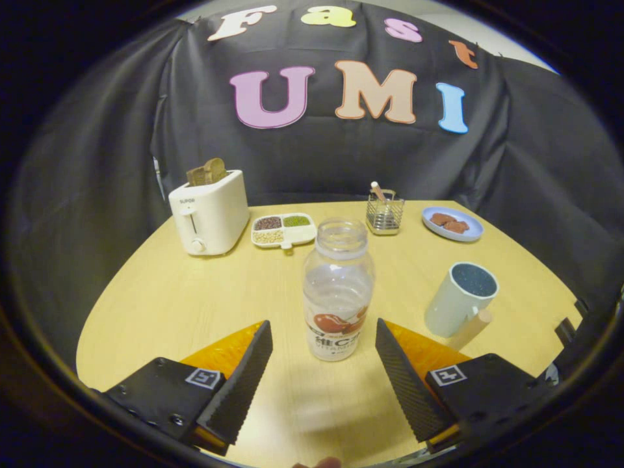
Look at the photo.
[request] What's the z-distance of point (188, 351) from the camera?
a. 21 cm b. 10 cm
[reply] a
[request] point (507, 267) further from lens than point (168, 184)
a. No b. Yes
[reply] a
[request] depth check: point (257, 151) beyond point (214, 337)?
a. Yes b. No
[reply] a
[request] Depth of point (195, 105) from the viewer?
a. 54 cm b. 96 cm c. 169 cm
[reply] a
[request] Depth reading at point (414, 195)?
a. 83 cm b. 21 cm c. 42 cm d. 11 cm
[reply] a
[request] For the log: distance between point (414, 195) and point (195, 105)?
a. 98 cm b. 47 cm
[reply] a
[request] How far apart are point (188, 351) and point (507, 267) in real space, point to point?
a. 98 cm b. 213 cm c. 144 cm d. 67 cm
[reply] d
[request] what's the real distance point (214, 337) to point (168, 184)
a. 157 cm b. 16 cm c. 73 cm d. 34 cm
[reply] c
